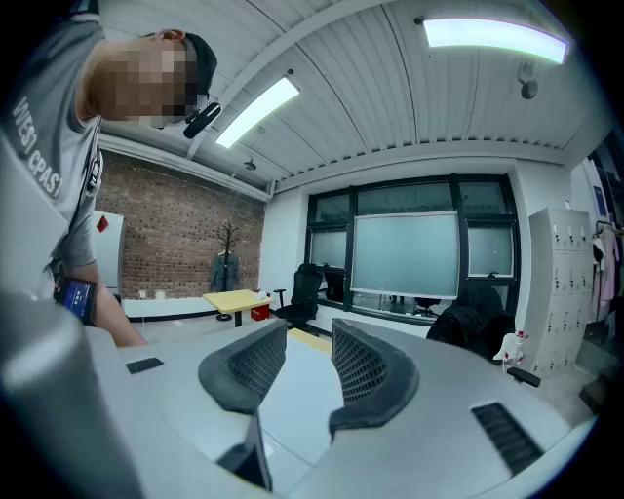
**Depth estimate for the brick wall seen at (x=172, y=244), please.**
194.5 cm, roughly.

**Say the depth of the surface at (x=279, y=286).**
The surface at (x=279, y=286) sits about 298.5 cm away.

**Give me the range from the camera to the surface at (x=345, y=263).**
248.4 cm from the camera.

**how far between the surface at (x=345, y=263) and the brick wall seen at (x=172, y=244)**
That's roughly 299.3 cm.

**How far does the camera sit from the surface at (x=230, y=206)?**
280.7 cm or so.

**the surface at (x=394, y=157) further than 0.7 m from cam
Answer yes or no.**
yes

